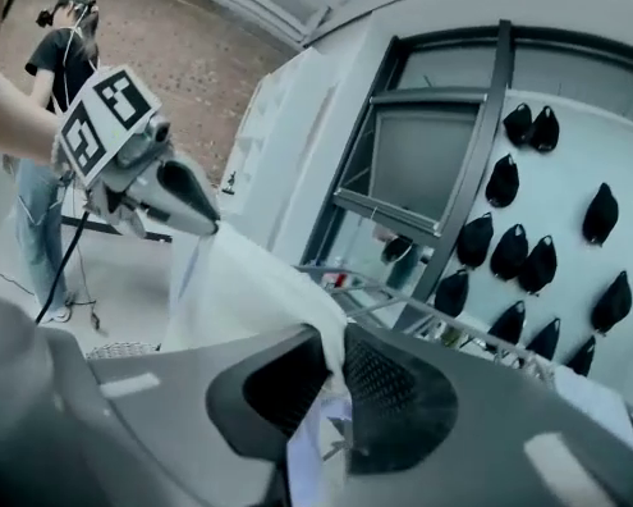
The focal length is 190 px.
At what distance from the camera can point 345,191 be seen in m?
1.32

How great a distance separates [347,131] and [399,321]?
1304 mm

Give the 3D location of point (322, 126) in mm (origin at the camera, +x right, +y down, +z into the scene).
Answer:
(29, -846, 1126)

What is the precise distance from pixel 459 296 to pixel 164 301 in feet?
5.88

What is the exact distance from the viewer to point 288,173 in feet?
3.90

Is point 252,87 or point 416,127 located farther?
point 252,87

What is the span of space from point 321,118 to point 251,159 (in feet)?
1.84

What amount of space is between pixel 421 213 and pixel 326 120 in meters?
0.88

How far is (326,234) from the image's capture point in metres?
1.57

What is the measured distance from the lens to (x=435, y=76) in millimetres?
927

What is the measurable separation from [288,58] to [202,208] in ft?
8.33

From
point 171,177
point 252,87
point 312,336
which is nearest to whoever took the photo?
point 312,336

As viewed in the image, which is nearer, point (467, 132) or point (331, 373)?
point (331, 373)

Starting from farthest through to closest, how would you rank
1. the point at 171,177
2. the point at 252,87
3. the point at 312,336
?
the point at 252,87 → the point at 171,177 → the point at 312,336

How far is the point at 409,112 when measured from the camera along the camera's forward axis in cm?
104.5

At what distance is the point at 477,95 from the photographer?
0.60 meters

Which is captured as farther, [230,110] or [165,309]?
[230,110]

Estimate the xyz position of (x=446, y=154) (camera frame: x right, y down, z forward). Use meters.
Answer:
(0.781, -0.582, 0.913)

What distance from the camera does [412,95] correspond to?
90.2 cm

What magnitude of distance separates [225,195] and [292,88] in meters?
1.00

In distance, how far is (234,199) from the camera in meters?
1.39

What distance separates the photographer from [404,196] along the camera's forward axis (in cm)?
119.8

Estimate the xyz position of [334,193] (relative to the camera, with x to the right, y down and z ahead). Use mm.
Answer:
(130, -444, 1393)
